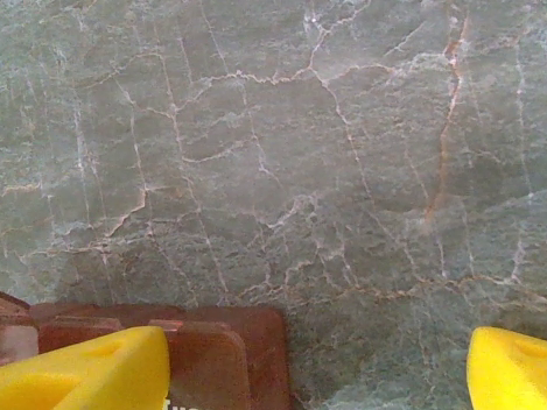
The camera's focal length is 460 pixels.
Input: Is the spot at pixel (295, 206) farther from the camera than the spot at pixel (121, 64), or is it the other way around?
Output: The spot at pixel (121, 64).
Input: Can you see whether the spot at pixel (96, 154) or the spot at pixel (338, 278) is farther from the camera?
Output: The spot at pixel (96, 154).
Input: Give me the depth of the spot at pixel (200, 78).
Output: 11.9 cm.
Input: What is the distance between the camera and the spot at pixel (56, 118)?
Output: 14.3 cm.
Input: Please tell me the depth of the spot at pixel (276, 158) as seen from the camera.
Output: 11.1 cm.
